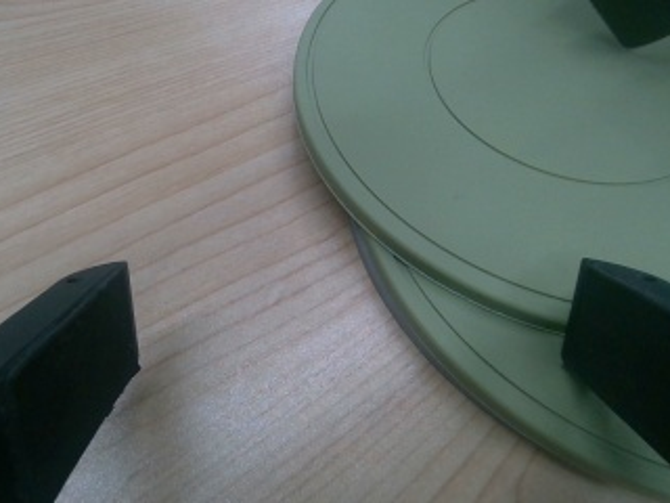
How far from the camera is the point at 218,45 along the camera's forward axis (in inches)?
6.34

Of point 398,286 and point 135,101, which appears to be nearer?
point 398,286

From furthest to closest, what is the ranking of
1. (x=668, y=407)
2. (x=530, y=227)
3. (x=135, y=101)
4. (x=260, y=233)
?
1. (x=135, y=101)
2. (x=260, y=233)
3. (x=530, y=227)
4. (x=668, y=407)

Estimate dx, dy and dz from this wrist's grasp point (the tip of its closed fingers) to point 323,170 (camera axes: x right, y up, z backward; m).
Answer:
(-0.004, 0.029, -0.005)

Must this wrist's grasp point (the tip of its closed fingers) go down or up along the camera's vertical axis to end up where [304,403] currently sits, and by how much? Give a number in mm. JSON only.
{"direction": "down", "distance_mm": 27}

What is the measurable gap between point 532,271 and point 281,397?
61 millimetres

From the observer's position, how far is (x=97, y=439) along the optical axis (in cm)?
9.6

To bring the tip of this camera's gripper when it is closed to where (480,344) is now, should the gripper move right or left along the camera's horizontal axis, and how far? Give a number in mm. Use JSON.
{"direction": "right", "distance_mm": 31}

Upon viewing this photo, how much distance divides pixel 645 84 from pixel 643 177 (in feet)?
0.12

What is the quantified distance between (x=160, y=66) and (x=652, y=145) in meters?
0.15

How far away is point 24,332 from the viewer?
2.36 inches

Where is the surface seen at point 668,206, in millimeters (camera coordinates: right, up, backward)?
(75, 10, -108)

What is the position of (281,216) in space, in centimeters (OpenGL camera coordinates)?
(-1.5, 1.0, -12.8)

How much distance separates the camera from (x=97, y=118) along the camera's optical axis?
14.0 cm

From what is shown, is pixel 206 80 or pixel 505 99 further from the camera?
pixel 206 80

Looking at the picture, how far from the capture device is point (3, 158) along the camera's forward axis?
0.13 m

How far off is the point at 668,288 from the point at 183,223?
0.11 m

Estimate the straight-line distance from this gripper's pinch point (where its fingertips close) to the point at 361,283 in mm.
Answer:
8

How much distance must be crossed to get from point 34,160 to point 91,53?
0.162 feet

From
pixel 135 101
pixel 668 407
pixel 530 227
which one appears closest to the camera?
pixel 668 407

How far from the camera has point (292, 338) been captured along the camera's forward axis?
111 mm

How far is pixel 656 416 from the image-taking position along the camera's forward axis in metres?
0.07

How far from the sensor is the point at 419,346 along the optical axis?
4.27 inches

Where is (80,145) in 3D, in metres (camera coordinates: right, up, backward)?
(-0.079, 0.033, -0.134)

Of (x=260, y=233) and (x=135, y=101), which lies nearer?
(x=260, y=233)

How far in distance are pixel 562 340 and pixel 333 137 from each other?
7.1 centimetres

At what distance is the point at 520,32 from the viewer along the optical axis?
0.473ft
